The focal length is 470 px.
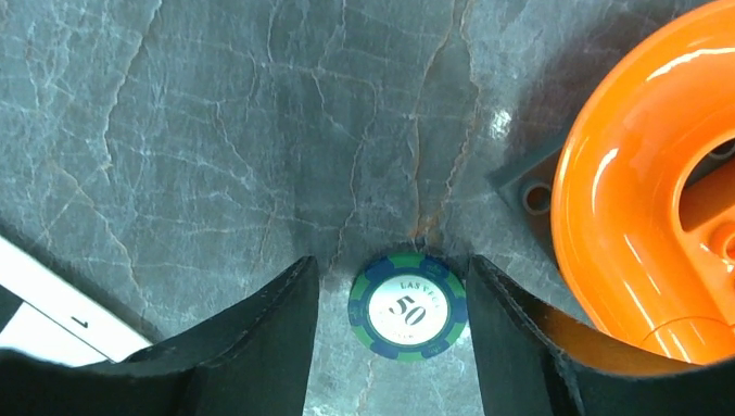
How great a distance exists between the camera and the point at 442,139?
0.138 m

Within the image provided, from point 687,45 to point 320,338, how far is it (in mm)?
136

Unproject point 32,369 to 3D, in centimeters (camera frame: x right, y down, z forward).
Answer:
(-2.6, 1.3, 3.8)

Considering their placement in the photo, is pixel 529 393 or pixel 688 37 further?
pixel 688 37

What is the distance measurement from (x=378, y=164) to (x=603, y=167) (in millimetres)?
62

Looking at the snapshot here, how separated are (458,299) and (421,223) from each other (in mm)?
28

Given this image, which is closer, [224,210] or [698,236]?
[698,236]

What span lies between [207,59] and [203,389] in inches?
4.04

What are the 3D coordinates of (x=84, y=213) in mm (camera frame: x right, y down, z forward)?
(-90, 2, 154)

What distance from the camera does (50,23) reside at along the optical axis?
136mm

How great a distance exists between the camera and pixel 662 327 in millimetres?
130

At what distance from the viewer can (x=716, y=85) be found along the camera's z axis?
0.343ft

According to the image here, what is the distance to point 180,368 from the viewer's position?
0.206ft

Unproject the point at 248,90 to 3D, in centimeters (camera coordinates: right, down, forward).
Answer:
(-3.4, -3.4, 13.8)

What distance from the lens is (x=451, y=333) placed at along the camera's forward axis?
0.156 meters

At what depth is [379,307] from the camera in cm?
15.4

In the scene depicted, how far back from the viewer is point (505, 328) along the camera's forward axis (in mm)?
93

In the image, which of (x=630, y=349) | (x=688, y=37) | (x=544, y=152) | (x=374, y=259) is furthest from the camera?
(x=374, y=259)

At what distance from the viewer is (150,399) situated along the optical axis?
0.049 metres

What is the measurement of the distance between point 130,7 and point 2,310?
113mm

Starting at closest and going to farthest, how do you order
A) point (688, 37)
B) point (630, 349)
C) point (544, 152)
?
point (630, 349) < point (688, 37) < point (544, 152)

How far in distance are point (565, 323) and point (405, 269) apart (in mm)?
66

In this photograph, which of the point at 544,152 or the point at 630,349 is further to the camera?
the point at 544,152
